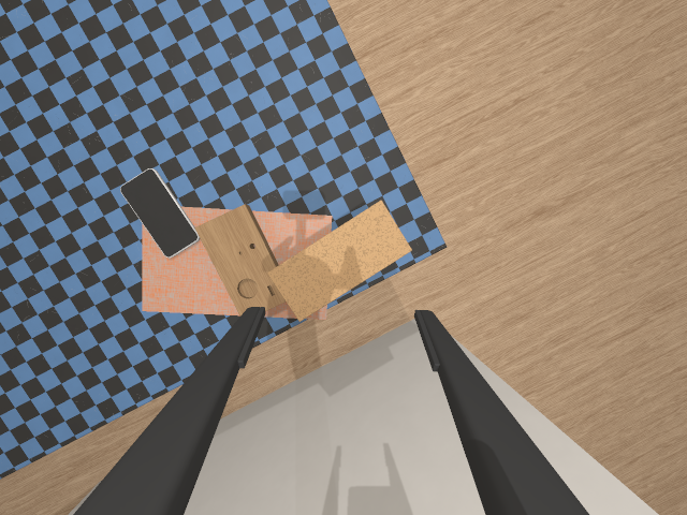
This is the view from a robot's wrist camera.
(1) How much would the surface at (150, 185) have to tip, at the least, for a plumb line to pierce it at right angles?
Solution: approx. 0°
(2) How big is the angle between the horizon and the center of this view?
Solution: approx. 85°
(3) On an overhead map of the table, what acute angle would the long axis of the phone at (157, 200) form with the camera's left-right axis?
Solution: approx. 58°
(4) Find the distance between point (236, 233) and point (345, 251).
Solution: approx. 0.224 m
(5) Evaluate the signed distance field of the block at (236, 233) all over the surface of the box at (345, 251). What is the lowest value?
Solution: approx. 0.013 m
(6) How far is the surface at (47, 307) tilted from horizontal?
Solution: approx. 0°
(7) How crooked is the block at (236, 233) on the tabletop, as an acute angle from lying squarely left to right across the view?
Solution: approx. 65°
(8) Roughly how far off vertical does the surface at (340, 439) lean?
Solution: approx. 0°
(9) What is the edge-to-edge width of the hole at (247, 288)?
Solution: approx. 0.037 m
